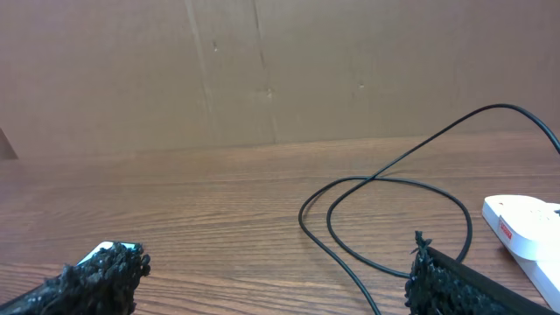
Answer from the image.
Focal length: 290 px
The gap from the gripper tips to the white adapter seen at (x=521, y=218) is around 28.5 centimetres.
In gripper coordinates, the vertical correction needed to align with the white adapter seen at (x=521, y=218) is 9.1 centimetres down.
